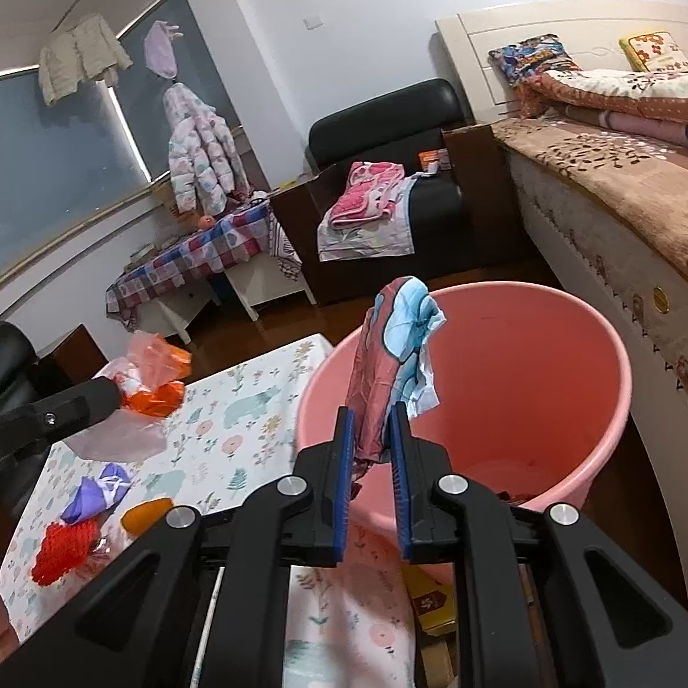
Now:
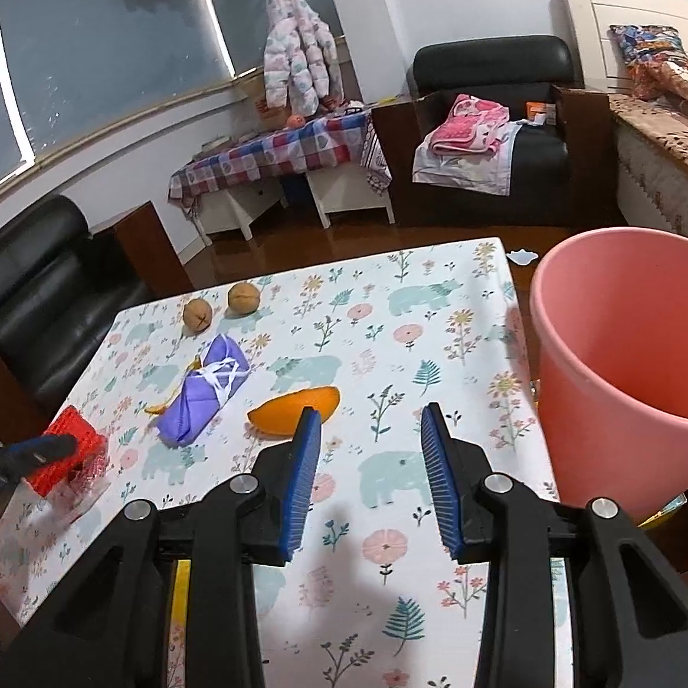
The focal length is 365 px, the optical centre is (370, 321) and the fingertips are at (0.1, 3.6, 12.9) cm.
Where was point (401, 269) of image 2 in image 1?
[237, 383]
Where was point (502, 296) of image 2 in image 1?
[300, 399]
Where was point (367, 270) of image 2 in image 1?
[213, 387]
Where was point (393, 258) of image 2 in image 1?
[231, 373]
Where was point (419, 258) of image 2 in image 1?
[251, 370]
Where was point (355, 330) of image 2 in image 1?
[198, 445]
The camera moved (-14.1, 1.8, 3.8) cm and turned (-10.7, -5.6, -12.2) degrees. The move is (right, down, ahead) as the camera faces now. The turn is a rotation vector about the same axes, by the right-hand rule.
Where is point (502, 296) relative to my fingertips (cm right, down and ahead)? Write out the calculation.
Match in image 1: (300, 399)
Lens distortion: small
With the camera's turn undone = (300, 399) rotated by (10.7, 5.6, 12.2) degrees = (330, 317)
Disparity in x = 330 - 502 = -172 px
Pixels from centre = 330 - 370 = -40 px
Depth = (focal length * move right - pixels from centre * move ahead) / disparity = (365 * (-14.1) - (-40) * 3.8) / (-172) = (-5146.5 - (-152)) / (-172) = -4994.5 / (-172) = 29.0 cm
Right of the camera ~ 11.1 cm
Down from the camera ~ -2.1 cm
Offset = (right, down, depth) - fingertips = (11.1, -2.1, 29.0) - (0.1, 3.6, 12.9) = (11.0, -5.7, 16.1) cm
Between the fingers? no
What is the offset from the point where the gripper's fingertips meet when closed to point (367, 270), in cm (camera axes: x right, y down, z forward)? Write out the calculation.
Match in image 1: (213, 387)
Lens distortion: too large to triangulate
Depth by eye ~ 36.5 cm
Right of the camera = (x - centre x) * depth / focal length = (367 - 370) * 36.5 / 365 = -0.3 cm
Down from the camera = (y - centre y) * depth / focal length = (270 - 321) * 36.5 / 365 = -5.1 cm
Offset = (right, down, depth) - fingertips = (-0.3, -5.1, 36.5) - (0.1, 3.6, 12.9) = (-0.4, -8.7, 23.6) cm
Between the fingers? no
